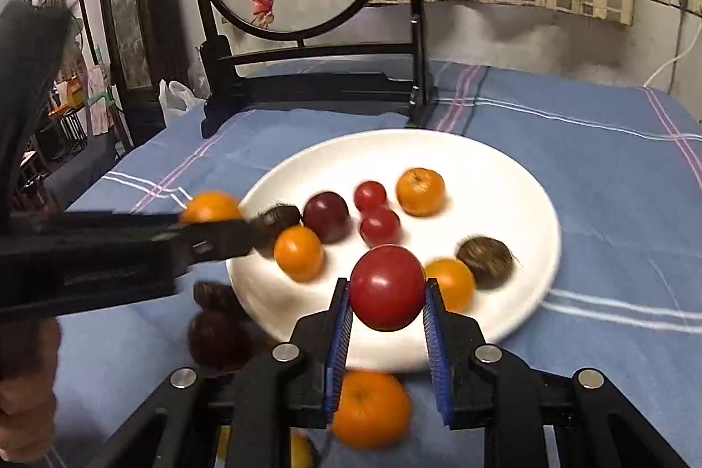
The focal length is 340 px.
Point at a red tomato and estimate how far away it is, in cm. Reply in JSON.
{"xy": [387, 288], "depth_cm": 10.6}
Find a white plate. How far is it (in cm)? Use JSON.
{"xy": [525, 191], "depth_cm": 27.4}
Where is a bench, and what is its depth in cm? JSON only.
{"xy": [636, 213], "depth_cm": 27.1}
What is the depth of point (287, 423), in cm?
6.3
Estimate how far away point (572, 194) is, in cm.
30.4
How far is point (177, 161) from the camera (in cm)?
42.9
